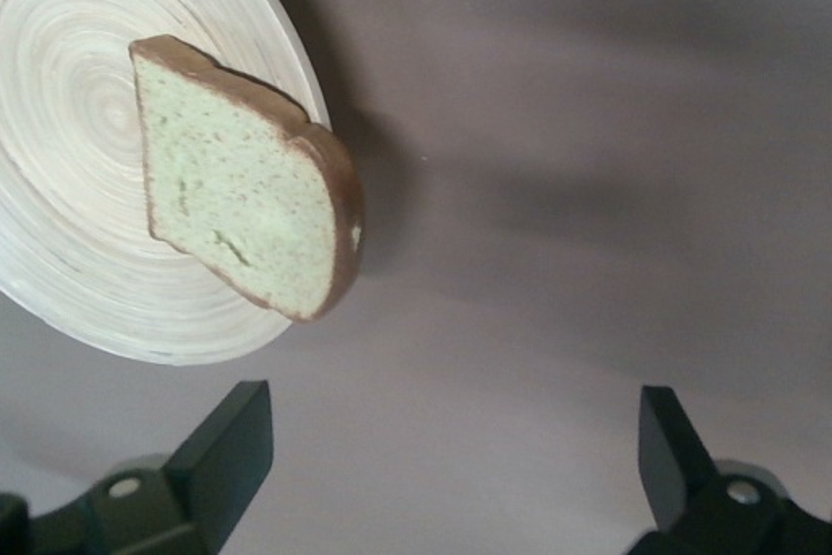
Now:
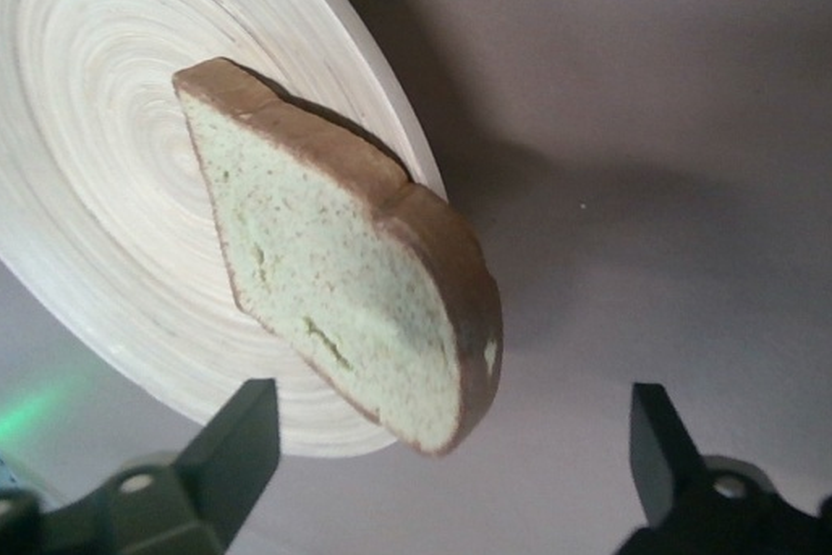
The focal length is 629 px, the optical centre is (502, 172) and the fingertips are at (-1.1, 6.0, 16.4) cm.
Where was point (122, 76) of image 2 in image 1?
[72, 44]
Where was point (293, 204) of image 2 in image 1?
[223, 136]
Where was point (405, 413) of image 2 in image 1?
[291, 290]
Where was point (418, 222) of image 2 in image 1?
[315, 140]
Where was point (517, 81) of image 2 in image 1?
[385, 70]
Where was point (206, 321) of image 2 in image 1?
[111, 257]
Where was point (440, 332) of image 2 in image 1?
[324, 216]
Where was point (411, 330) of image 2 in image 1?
[303, 219]
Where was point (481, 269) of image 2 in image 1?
[354, 177]
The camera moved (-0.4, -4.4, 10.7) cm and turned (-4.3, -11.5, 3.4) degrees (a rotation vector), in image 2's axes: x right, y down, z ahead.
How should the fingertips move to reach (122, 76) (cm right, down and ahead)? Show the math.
Match in image 1: (72, 44)
Lens distortion: small
Without the rotation = (72, 44) rotated by (4.3, 11.5, -3.4) degrees = (225, 30)
Parallax in x = 225 - 122 = 103 px
Pixels from centre = 225 - 502 = -277 px
Depth = (focal length * move right - pixels from centre * move ahead) / parallax = (629 * (-0.4) - (-277) * 10.7) / 103 = (-251.6 - (-2963.9)) / 103 = 2712.3 / 103 = 26.3 cm
Right of the camera ≈ -16.1 cm
Down from the camera ≈ -4.0 cm
Offset = (right, down, depth) - fingertips = (-16.1, -4.0, 26.3) - (-1.1, 6.0, 16.4) = (-15.0, -10.0, 9.9) cm
Between the fingers? no
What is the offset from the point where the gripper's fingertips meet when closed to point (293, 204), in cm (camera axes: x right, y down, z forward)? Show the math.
Match in image 1: (223, 136)
Lens distortion: small
Without the rotation = (223, 136) rotated by (4.3, 11.5, -3.4) degrees = (359, 104)
Parallax in y = 104 - 204 = -100 px
Pixels from centre = 104 - 172 = -68 px
Depth = (focal length * move down - pixels from centre * move ahead) / parallax = (629 * (-4.4) - (-68) * 10.7) / (-100) = (-2767.6 - (-727.6)) / (-100) = -2040 / (-100) = 20.4 cm
Right of the camera = (x - centre x) * depth / focal length = (293 - 502) * 20.4 / 629 = -6.8 cm
Down from the camera = (y - centre y) * depth / focal length = (204 - 172) * 20.4 / 629 = 1.0 cm
Offset = (right, down, depth) - fingertips = (-6.8, 1.0, 20.4) - (-1.1, 6.0, 16.4) = (-5.7, -5.0, 4.0) cm
Between the fingers? no
